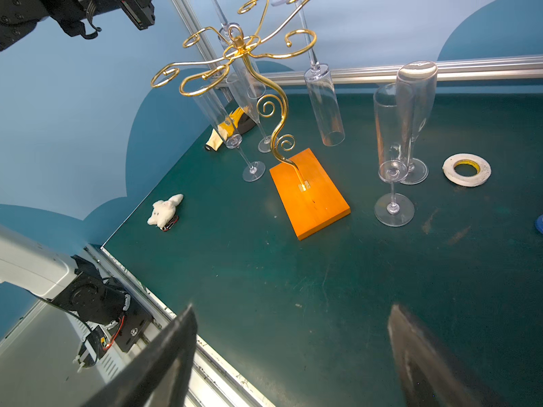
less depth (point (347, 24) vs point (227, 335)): point (227, 335)
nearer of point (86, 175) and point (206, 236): point (206, 236)
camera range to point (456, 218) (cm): 37.5
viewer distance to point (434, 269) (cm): 35.1
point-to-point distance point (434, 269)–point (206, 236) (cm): 48.0
